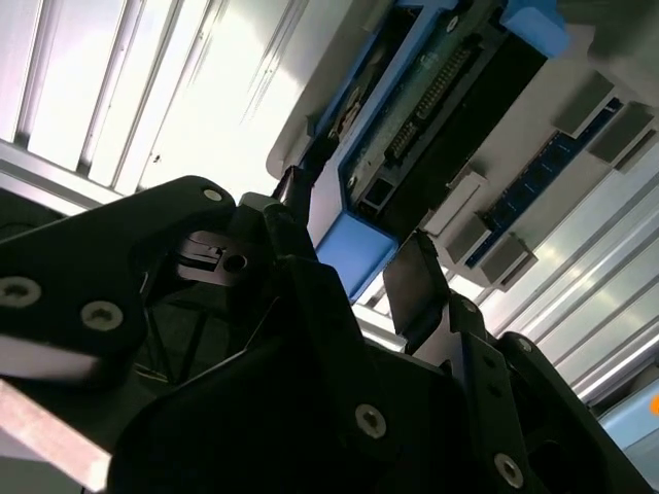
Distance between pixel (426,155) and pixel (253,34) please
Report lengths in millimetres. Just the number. 172
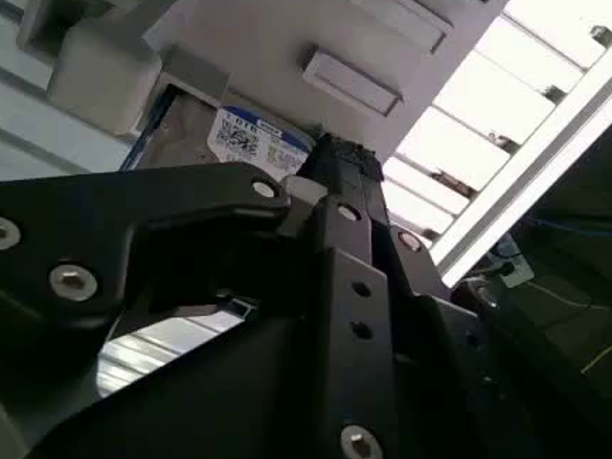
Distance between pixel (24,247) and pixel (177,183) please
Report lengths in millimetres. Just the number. 33
